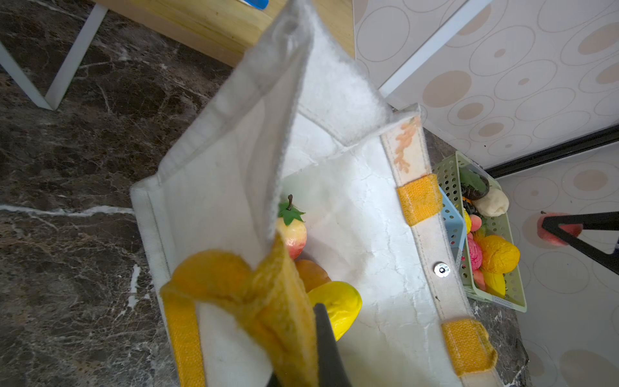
### Tell me the distance between the camera and the spot at pixel (453, 302).
21.5 centimeters

### How far from the spot at pixel (140, 274) is the spot at pixel (292, 315)?
23.6 centimeters

### Work out how much farther the spot at pixel (140, 274) lies from the camera than the spot at pixel (420, 48) does.
9.4 centimeters

### closest to cam between the spot at pixel (303, 323) and the spot at pixel (132, 80)?
the spot at pixel (303, 323)

### The spot at pixel (68, 313) vs the spot at pixel (292, 315), which is nearer the lens?
the spot at pixel (292, 315)

